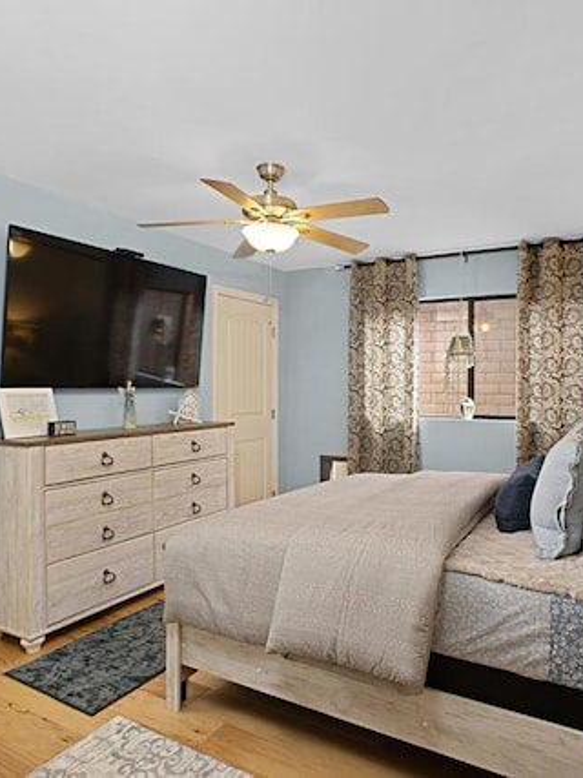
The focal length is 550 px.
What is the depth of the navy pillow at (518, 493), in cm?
231.6
